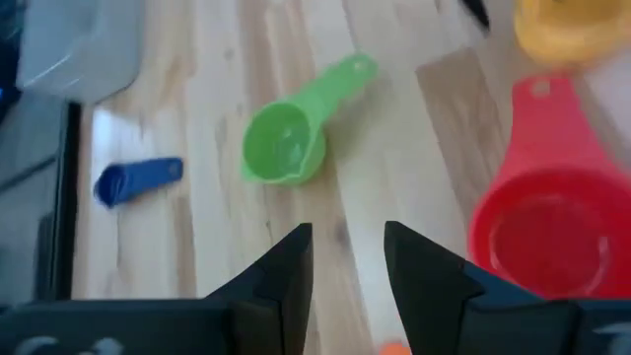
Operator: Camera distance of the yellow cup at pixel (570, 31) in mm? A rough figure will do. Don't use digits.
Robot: two hundred six millimetres
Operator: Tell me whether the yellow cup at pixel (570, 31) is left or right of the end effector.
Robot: right
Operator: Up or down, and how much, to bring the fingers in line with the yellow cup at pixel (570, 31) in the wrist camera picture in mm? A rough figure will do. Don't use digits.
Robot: seventy-seven millimetres up
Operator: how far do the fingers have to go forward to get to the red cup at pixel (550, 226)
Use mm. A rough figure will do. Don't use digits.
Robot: eighty-four millimetres
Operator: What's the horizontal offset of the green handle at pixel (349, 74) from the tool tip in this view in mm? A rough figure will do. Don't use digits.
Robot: fourteen millimetres right
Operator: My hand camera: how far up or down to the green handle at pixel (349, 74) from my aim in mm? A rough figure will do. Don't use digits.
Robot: forty-eight millimetres up
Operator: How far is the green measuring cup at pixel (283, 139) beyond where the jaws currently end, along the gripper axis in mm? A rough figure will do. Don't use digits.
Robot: one hundred ninety-nine millimetres
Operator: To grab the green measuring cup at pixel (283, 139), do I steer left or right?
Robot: left
